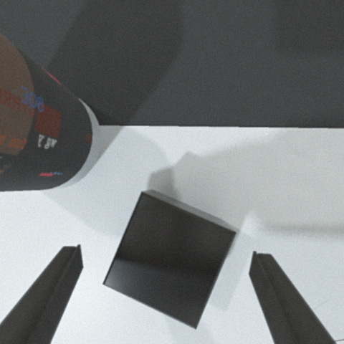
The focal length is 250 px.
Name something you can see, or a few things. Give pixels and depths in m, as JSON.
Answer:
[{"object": "bottle", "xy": [0, 113], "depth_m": 0.070}, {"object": "cube", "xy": [169, 257], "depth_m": 0.107}]

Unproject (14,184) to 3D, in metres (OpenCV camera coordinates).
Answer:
(-0.064, 0.005, 0.099)

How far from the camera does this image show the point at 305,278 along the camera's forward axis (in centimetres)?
14.7

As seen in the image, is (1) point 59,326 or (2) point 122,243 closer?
(2) point 122,243

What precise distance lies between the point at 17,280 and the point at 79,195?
67mm

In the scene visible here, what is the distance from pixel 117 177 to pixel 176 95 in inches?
2.48

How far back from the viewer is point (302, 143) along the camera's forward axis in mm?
151

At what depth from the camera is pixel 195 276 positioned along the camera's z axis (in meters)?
0.106

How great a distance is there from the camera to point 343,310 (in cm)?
14.5

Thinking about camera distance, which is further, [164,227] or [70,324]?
[70,324]

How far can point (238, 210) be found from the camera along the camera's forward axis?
0.493ft

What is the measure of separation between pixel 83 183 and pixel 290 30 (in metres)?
0.159

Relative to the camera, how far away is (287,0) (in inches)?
6.22

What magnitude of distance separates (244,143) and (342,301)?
0.104 metres

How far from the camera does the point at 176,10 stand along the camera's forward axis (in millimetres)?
161

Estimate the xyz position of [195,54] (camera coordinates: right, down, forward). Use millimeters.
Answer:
(14, -74, 159)

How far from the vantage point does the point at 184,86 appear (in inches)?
6.22
